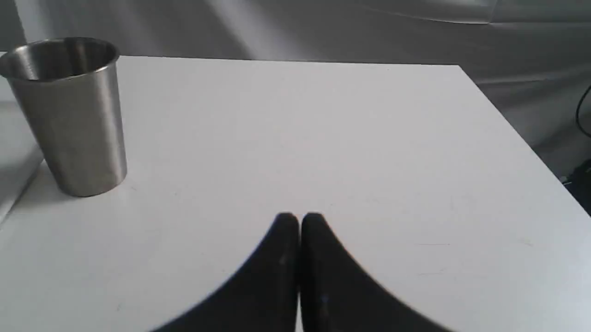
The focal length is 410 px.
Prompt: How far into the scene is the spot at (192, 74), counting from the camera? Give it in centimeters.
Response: 56.5 cm

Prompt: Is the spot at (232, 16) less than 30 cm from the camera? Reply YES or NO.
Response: NO

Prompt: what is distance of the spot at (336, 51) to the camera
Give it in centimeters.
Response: 81.6 cm

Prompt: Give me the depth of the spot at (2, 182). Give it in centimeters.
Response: 34.7 cm

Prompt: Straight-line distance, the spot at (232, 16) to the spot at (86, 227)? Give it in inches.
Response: 21.0 in

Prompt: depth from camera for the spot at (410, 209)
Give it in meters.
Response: 0.371 m

